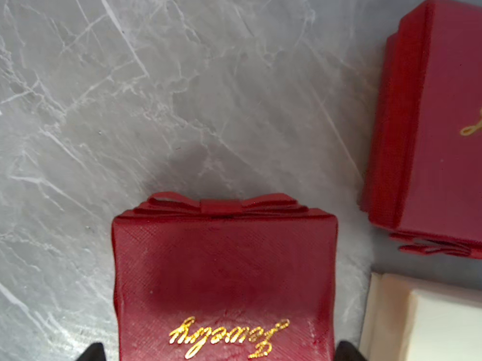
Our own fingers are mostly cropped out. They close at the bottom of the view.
Robot, how far forward along the approach axis is the red jewelry box located at (226, 343) from your fingertips?
[A] 10 millimeters
[B] 5 millimeters
[C] 42 millimeters
[D] 21 millimeters
Answer:
D
